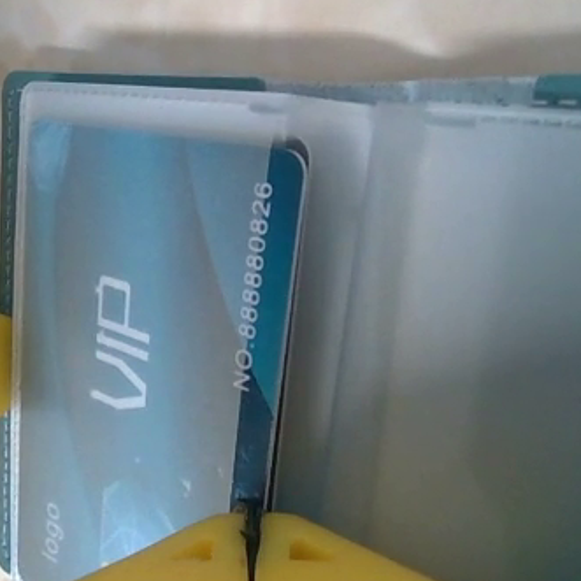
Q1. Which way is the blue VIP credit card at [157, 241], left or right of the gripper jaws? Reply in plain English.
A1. Compared with the jaws, the blue VIP credit card is off to the left.

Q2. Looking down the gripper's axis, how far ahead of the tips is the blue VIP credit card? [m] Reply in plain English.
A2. The axial distance from the jaws to the blue VIP credit card is 0.031m.

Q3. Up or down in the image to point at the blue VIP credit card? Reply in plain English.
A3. Judging by the wrist camera, the tool tip reaches alignment with the blue VIP credit card by moving up.

